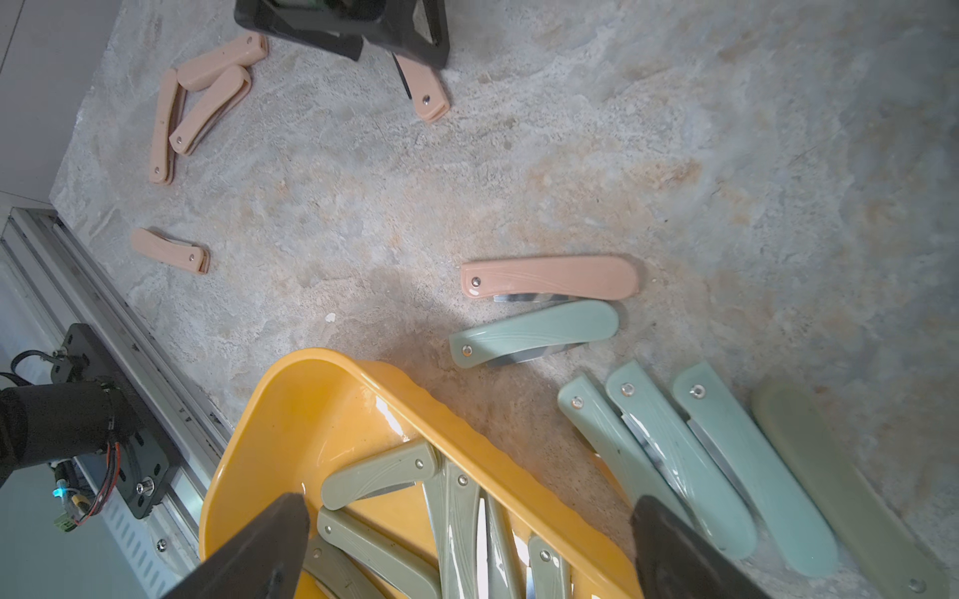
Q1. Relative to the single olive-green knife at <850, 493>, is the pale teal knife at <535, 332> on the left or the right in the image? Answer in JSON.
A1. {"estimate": "left"}

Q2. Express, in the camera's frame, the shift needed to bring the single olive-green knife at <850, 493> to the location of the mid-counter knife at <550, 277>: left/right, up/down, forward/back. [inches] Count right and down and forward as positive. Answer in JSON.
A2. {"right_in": -4.7, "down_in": -3.6, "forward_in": 1.9}

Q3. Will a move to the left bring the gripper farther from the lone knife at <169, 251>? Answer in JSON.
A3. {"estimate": false}

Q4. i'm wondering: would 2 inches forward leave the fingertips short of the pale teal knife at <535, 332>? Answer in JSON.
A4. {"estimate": true}

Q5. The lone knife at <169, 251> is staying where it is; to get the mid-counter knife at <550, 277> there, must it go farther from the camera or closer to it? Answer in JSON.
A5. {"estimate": "farther"}

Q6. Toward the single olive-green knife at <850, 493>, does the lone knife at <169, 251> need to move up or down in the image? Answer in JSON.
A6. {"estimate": "down"}

